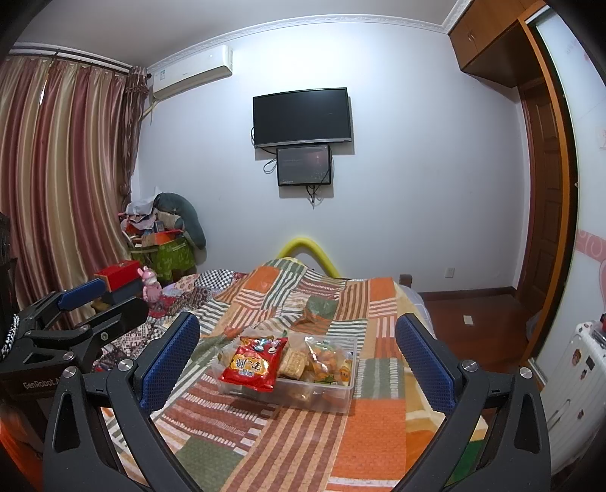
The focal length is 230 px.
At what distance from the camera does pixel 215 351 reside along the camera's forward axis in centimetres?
53.8

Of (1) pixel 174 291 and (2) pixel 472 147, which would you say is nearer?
(1) pixel 174 291

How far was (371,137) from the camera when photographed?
1537mm

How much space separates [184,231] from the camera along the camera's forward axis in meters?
1.851

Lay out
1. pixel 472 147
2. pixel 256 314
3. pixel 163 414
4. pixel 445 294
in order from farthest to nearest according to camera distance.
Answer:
1. pixel 445 294
2. pixel 472 147
3. pixel 256 314
4. pixel 163 414

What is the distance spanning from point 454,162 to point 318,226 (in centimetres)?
125.2

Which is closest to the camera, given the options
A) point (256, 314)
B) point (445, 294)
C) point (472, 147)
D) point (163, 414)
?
point (163, 414)

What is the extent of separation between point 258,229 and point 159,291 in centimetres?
96.7

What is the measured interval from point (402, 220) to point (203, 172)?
1.693 metres

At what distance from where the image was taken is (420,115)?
1.404 metres

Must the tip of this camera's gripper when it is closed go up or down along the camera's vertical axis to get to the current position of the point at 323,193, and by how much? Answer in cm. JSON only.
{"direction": "up", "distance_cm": 47.8}

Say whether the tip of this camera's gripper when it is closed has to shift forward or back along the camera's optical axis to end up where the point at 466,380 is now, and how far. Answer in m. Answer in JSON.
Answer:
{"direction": "back", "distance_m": 0.070}

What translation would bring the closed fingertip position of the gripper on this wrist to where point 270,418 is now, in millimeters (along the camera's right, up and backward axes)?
(-44, -247, -195)

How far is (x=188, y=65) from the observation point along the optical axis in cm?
144.2

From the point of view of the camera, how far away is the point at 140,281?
116.1 cm

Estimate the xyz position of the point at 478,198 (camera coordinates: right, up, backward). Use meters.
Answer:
(1.513, 0.444, -1.477)

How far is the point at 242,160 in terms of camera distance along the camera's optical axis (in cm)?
176.6

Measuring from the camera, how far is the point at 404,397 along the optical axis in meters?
0.338

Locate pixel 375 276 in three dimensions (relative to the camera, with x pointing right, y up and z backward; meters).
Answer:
(0.651, -0.200, -1.833)

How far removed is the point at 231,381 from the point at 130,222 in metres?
1.961

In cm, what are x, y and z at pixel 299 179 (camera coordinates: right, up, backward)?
(2.7, 52.8, -165.7)

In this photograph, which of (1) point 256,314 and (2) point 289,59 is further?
(2) point 289,59

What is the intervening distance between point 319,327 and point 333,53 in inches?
77.37

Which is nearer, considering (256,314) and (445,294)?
(256,314)

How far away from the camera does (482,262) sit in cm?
161.1

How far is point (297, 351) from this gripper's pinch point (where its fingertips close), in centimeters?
29.6

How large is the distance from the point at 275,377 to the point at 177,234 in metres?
1.798
